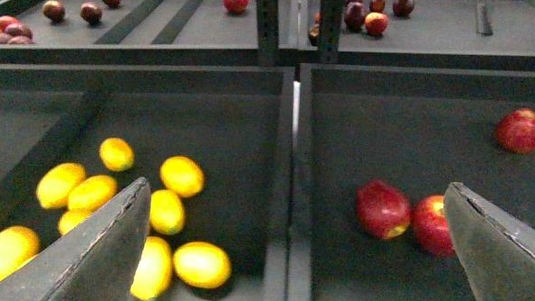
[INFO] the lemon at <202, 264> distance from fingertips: 43.5 centimeters
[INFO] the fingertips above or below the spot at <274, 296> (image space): above
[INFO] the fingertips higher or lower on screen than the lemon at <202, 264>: higher
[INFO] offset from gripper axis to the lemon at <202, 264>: 9.8 centimeters to the left / 34.9 centimeters down
